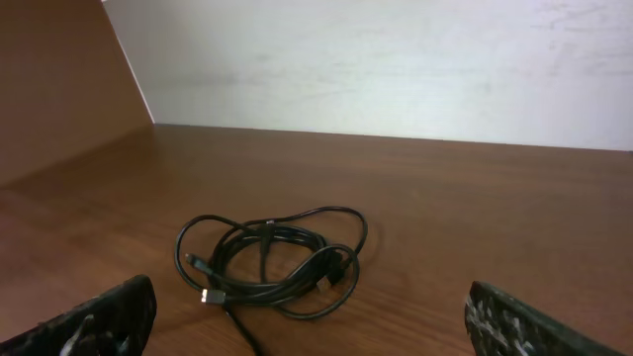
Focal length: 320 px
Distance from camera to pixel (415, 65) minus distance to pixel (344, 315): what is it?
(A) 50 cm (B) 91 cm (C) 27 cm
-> (C) 27 cm
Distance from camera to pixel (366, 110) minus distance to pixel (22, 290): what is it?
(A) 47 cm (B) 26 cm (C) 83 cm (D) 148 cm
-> (B) 26 cm
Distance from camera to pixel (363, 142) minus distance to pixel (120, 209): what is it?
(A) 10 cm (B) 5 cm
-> (A) 10 cm
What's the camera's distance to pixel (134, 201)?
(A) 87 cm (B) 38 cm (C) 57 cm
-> (C) 57 cm
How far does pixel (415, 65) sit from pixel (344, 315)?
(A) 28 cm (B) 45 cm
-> (B) 45 cm
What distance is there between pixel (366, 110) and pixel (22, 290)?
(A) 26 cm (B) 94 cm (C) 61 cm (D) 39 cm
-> (C) 61 cm
